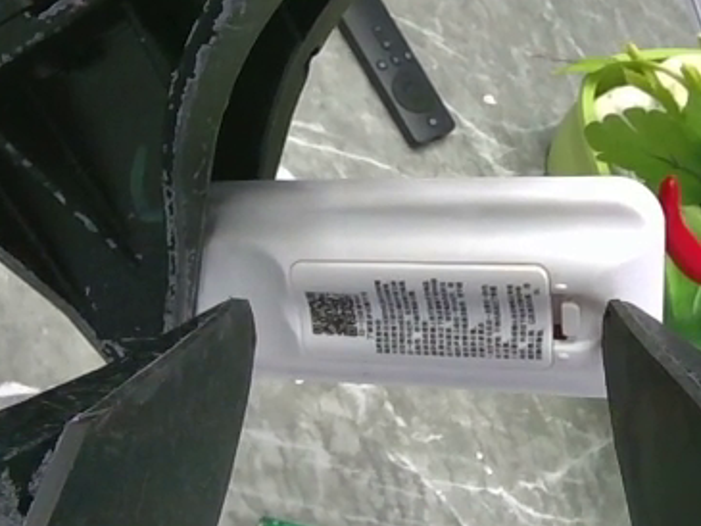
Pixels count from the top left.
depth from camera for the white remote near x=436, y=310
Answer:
15.9 cm
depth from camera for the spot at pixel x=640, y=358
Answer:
11.4 cm
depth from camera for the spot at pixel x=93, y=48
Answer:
14.4 cm
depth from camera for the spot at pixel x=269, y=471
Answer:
40.4 cm
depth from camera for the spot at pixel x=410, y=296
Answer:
15.9 cm
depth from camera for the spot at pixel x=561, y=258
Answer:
14.7 cm
